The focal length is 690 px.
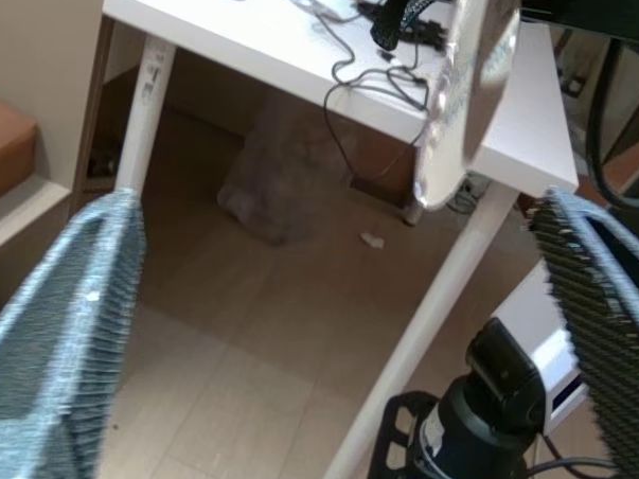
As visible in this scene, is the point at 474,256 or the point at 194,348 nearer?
the point at 474,256

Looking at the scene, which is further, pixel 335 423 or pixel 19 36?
pixel 335 423

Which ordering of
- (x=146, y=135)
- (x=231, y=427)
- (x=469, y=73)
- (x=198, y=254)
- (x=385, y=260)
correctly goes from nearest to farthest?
(x=469, y=73) < (x=146, y=135) < (x=231, y=427) < (x=198, y=254) < (x=385, y=260)

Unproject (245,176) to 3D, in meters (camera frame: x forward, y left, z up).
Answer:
(1.821, 0.200, 0.165)

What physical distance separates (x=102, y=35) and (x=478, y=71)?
2.507ft

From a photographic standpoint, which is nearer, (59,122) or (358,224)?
(59,122)

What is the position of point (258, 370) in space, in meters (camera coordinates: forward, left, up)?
(1.419, 0.129, -0.271)

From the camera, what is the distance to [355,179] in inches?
85.83

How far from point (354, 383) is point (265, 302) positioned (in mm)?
275

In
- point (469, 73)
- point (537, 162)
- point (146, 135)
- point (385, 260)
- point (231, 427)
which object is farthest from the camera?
point (385, 260)

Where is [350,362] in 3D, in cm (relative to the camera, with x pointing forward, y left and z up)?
(154.5, -6.5, -27.7)

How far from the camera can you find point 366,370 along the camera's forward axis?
1546 millimetres

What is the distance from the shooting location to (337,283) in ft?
5.776

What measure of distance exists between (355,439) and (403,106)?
1.937 ft

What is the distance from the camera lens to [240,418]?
130.3 centimetres

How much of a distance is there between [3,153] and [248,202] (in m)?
0.985

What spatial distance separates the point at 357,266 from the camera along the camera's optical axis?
6.089 ft

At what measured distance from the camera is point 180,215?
174.1cm

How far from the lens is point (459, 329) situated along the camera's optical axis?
6.013 ft

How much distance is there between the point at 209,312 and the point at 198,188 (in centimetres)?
48.3

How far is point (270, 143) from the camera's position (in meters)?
1.776

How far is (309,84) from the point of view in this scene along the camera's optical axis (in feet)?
2.650

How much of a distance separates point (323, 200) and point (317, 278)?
0.745 feet
